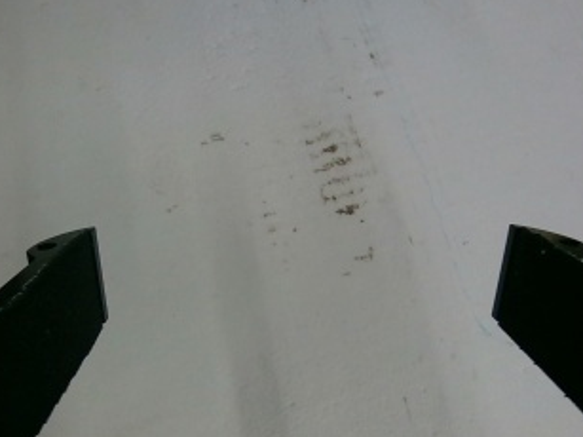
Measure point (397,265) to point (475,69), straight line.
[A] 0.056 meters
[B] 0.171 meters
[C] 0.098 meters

B

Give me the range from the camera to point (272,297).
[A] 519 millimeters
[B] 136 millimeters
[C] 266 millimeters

C

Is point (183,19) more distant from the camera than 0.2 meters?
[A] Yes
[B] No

A

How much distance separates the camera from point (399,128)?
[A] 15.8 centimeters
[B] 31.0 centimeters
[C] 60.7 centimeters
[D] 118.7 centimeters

B

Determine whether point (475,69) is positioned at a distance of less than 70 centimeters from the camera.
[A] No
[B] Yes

B

